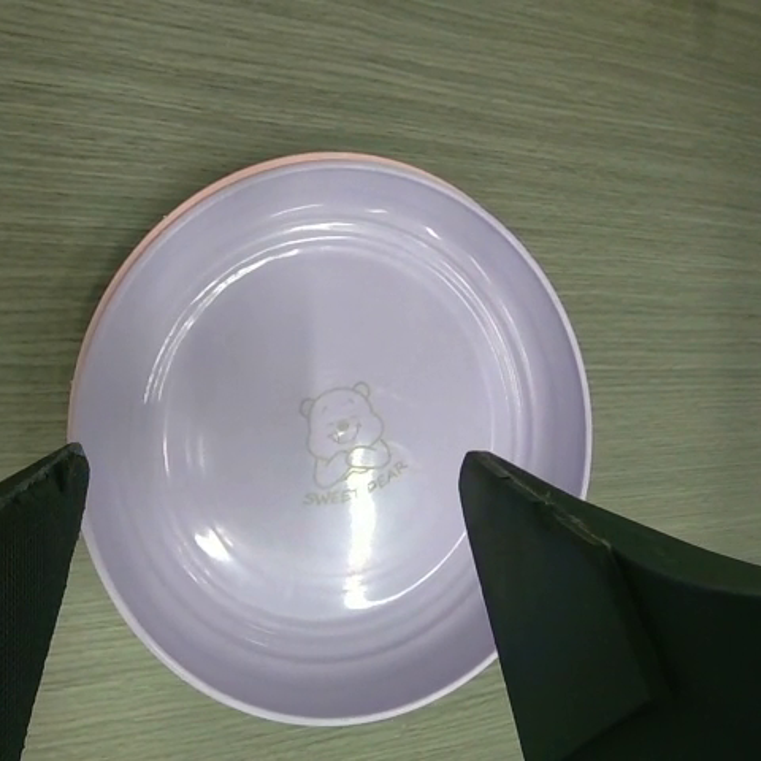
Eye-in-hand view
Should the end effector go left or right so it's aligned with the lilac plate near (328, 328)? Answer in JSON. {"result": "right"}
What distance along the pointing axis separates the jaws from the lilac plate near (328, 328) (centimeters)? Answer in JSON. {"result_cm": 8.9}
